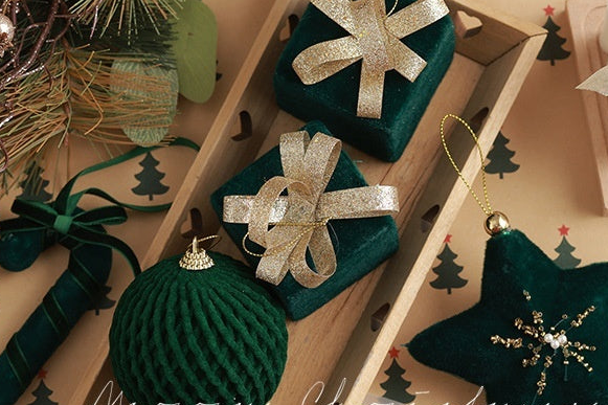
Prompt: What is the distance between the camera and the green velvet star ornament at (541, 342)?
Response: 64.0 centimetres

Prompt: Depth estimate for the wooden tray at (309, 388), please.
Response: 65.8 centimetres

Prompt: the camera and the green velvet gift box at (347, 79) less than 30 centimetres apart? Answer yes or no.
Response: no

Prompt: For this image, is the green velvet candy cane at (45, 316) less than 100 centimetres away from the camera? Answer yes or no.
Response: yes

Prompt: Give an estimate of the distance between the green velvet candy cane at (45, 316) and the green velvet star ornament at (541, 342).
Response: 22.9 centimetres

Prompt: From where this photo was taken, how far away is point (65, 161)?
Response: 69.1 centimetres

